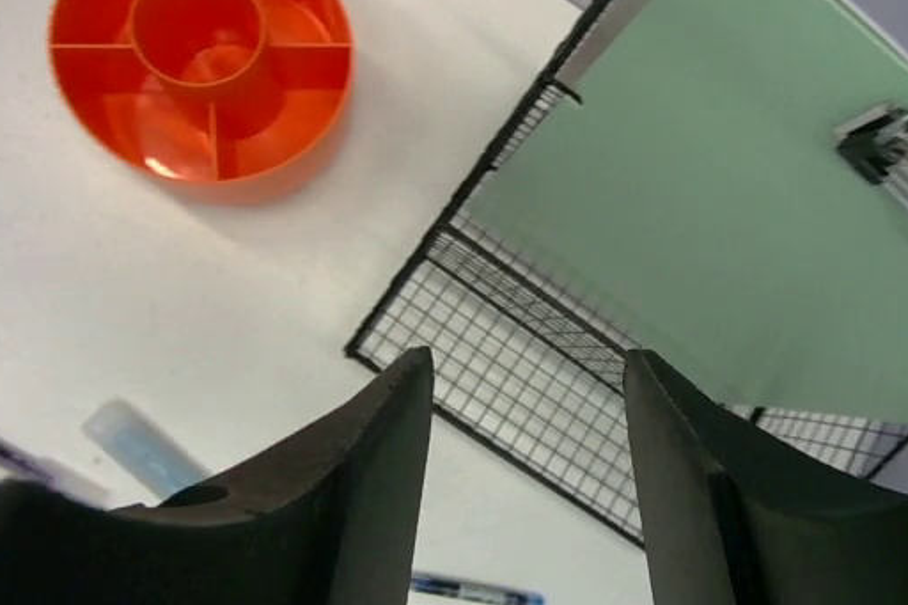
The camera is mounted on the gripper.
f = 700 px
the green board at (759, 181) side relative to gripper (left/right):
right
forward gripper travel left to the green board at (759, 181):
9 cm
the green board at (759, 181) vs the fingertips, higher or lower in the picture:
higher
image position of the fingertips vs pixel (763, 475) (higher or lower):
higher
